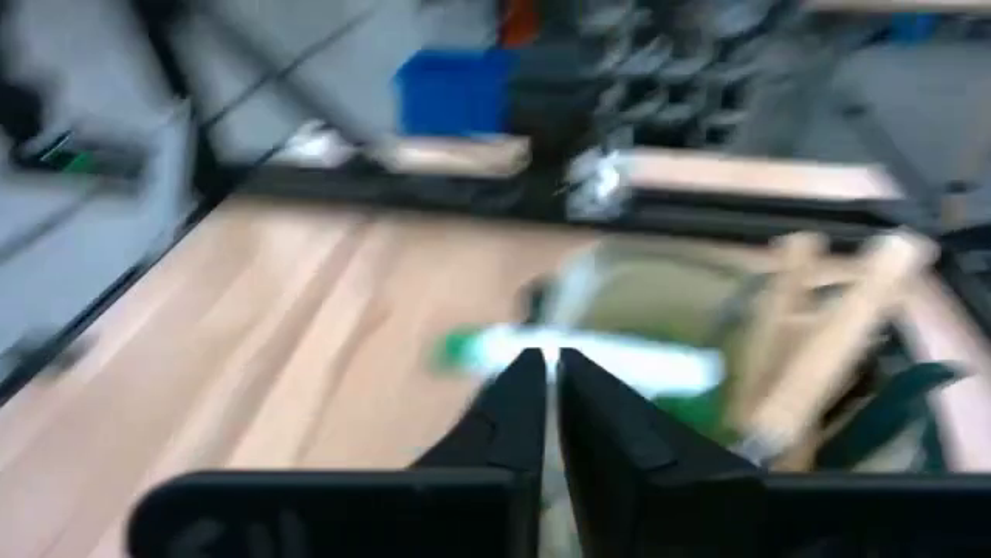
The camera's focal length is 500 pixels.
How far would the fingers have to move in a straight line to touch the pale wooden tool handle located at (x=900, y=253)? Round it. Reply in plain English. 19 centimeters, roughly.
